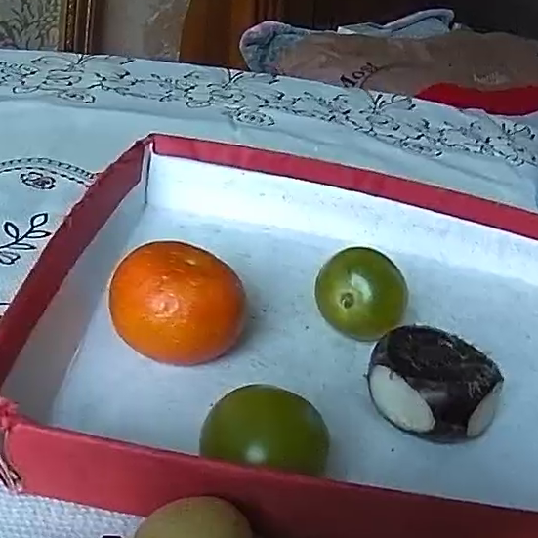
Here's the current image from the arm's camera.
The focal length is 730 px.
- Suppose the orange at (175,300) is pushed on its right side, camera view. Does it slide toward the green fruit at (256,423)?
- No.
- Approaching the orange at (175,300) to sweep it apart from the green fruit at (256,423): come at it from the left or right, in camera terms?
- Right.
